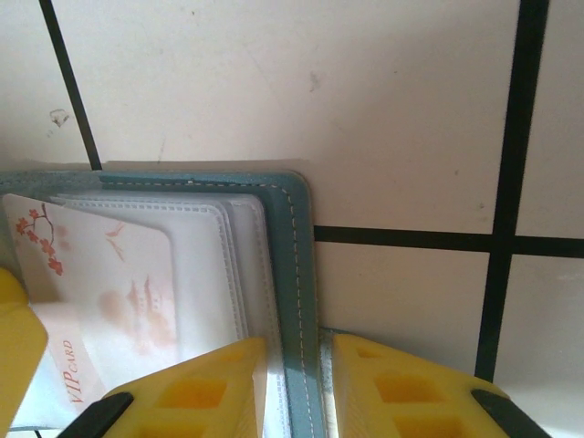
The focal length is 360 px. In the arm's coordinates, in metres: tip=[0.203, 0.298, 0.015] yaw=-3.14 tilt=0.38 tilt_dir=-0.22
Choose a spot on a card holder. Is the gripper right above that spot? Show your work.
Card holder: pixel (295, 274)
Going straight down, the gripper lands at: (299, 355)
Gap right in the image ≈ -0.001 m
Gap up in the image ≈ 0.024 m
Image right, in the arm's axes = (cos(yaw), sin(yaw)) = (cos(-3.14), sin(-3.14)) = (-1.000, -0.002)
Image up, in the arm's axes = (-sin(yaw), cos(yaw)) = (0.002, -1.000)
Move = gap right × image right + gap up × image up = -0.001 × (-1.000, -0.002) + 0.024 × (0.002, -1.000) = (0.001, -0.024) m
Target = tip + move = (0.203, 0.298) + (0.001, -0.024) = (0.204, 0.274) m
Length of the move = √(0.001² + (-0.024)²) = 0.024 m
Lined up (within 0.02 m)? 0.024 ≥ 0.02, so no
